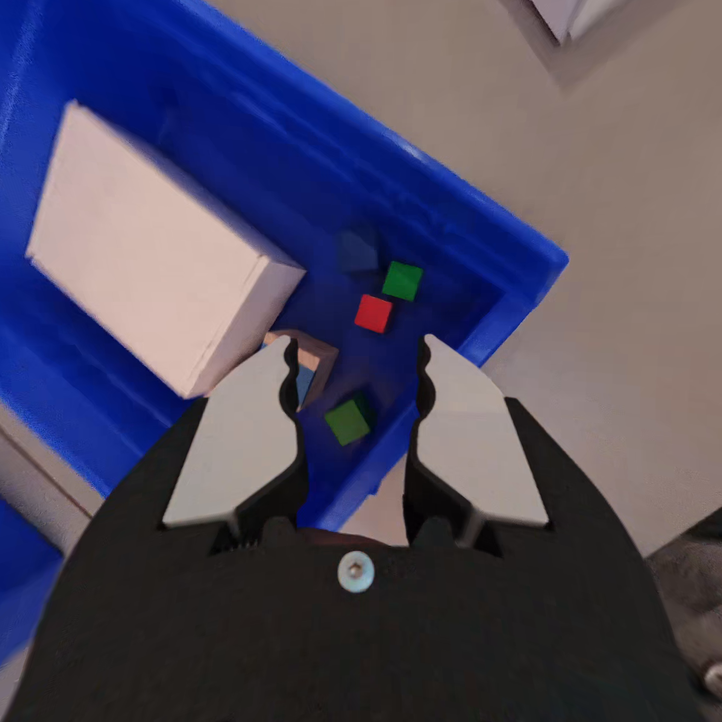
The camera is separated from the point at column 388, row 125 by 0.192 meters.
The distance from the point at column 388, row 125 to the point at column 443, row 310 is 0.122 meters.
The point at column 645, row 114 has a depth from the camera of 0.160 meters.
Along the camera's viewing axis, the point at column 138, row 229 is 0.181 meters out.
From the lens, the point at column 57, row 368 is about 0.197 meters away.
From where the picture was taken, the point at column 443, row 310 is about 0.199 meters away.
